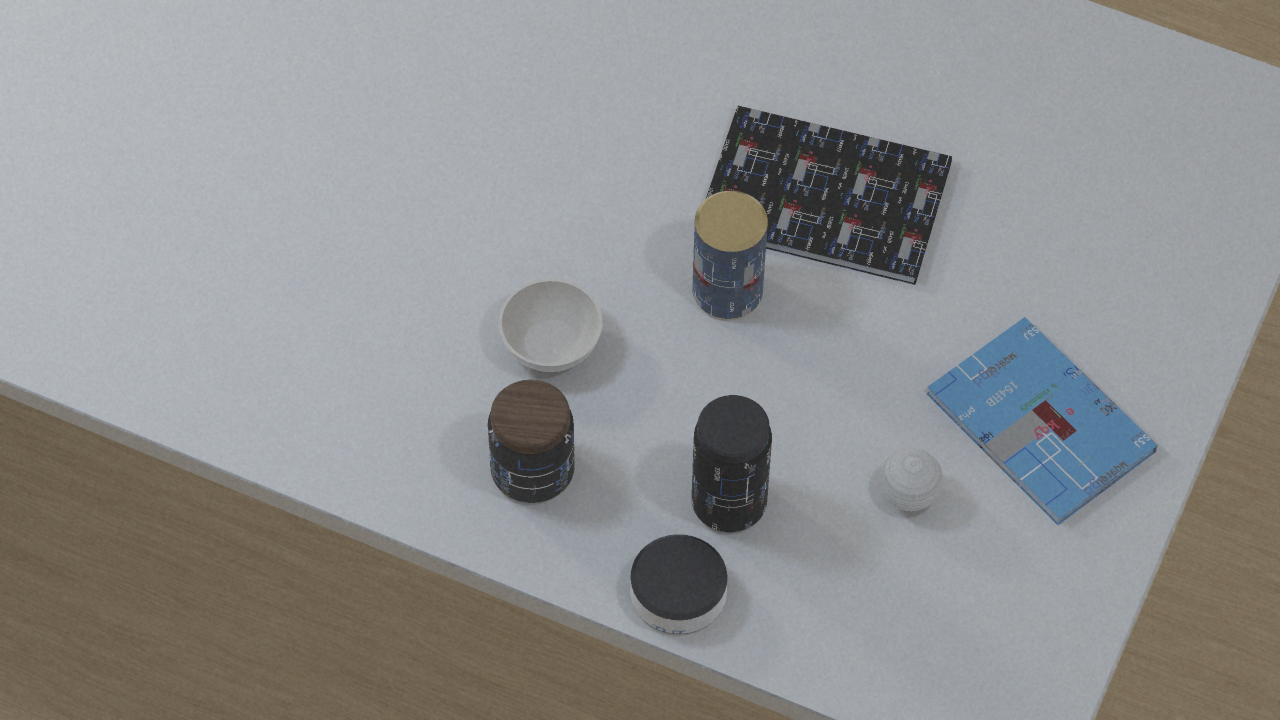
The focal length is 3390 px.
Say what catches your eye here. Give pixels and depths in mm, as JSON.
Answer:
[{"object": "book", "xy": [1041, 420], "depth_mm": 3078}]

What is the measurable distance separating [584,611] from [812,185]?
0.497 m

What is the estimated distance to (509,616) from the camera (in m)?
3.736

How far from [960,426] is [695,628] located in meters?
0.323

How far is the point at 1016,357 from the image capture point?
3.114 metres

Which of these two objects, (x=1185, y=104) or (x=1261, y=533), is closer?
(x=1185, y=104)

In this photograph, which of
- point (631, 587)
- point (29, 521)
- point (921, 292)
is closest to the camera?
point (631, 587)

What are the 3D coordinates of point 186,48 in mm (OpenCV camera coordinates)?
(-443, -304, 3311)

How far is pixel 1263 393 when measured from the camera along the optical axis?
3894mm

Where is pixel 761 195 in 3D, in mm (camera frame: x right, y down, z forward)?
(115, -156, 3208)

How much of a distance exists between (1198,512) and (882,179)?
2.595ft

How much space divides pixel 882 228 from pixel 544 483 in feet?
1.407

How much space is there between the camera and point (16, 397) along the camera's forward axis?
3.124m

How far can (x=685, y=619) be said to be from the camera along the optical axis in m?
2.948

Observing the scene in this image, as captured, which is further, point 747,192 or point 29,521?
point 29,521

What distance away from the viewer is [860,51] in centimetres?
331.4

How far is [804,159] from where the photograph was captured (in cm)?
323.0

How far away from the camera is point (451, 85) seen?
10.791ft
